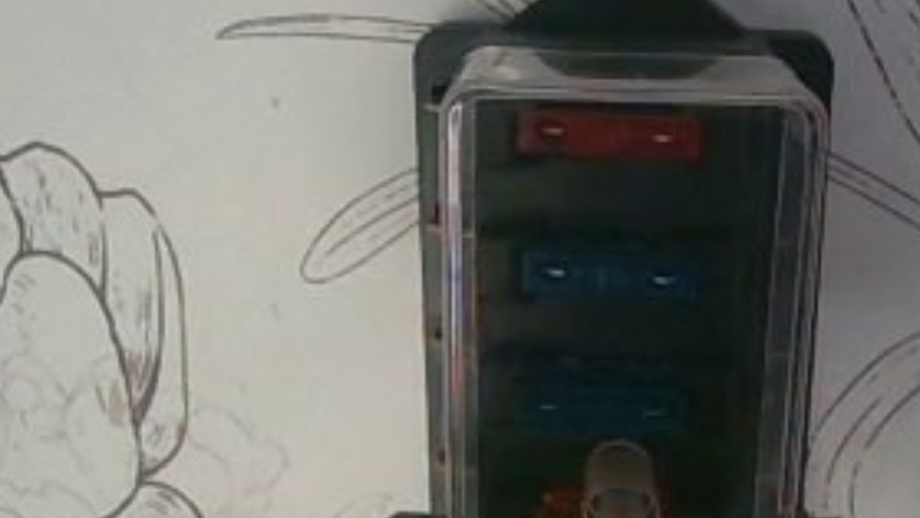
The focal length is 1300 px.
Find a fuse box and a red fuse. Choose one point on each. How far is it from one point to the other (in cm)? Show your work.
Fuse box: at (624, 150), depth ≈ 13.8 cm
Red fuse: at (549, 133), depth ≈ 13.7 cm
Offset in the image plane ≈ 0.8 cm
Depth offset = 13.8 - 13.7 = 0.1 cm
Total distance = √(offset in the image plane² + depth offset²) = √(0.8² + 0.1²) = 0.8 cm
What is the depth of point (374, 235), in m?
0.178
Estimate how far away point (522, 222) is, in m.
0.141
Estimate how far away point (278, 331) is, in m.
0.184
